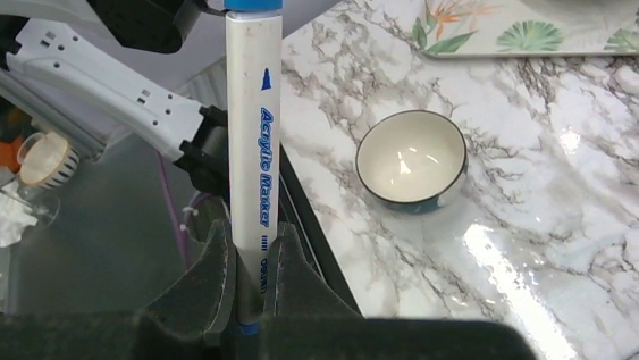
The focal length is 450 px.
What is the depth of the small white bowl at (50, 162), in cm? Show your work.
Physical size: about 10.7 cm
Opposite edges: (23, 182), (71, 146)
Size in pixels = sqrt((71 - 23)^2 + (182 - 146)^2) = 60 px
Distance = focal length * physical size / size in pixels = 450 * 10.7 / 60 = 80.2 cm
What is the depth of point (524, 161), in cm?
47.2
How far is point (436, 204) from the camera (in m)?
0.45
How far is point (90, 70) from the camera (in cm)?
44.3
